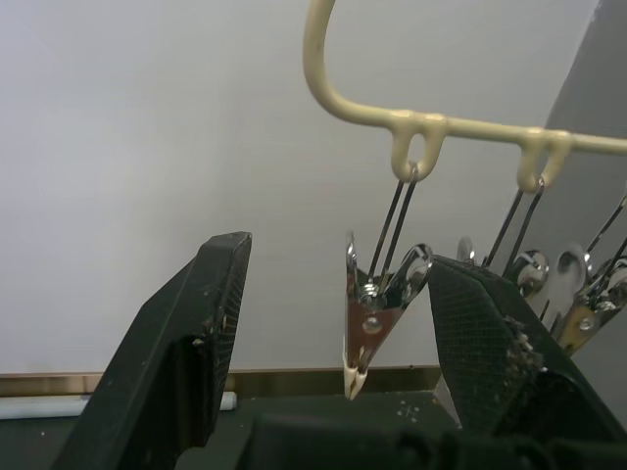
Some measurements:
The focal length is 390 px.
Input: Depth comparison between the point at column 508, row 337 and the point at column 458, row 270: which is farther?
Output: Between the point at column 508, row 337 and the point at column 458, row 270, the greater distance from the camera belongs to the point at column 458, row 270.
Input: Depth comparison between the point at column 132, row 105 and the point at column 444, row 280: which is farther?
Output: Between the point at column 132, row 105 and the point at column 444, row 280, the greater distance from the camera belongs to the point at column 132, row 105.
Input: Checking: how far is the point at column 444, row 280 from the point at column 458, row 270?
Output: In the real scene, the point at column 444, row 280 and the point at column 458, row 270 are separated by 0.8 cm, point to point.
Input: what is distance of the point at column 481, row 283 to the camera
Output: In camera coordinates, the point at column 481, row 283 has a depth of 8.1 cm.
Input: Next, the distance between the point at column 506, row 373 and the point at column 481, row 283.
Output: The Euclidean distance from the point at column 506, row 373 to the point at column 481, row 283 measures 1.9 cm.
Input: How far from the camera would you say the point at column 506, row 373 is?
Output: The estimated depth of the point at column 506, row 373 from the camera is 6.8 cm.
